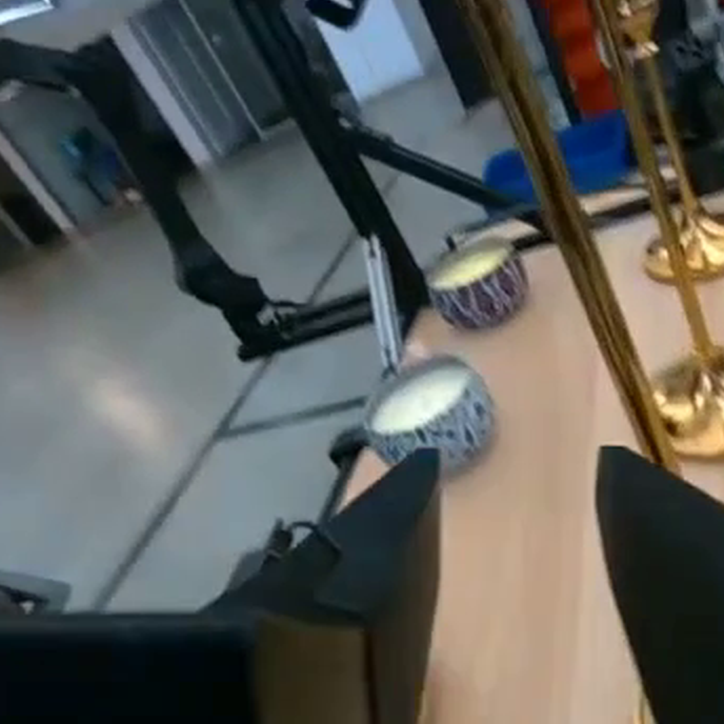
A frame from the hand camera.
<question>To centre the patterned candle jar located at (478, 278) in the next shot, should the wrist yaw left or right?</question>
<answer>right</answer>
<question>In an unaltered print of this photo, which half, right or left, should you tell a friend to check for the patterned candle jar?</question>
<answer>right</answer>
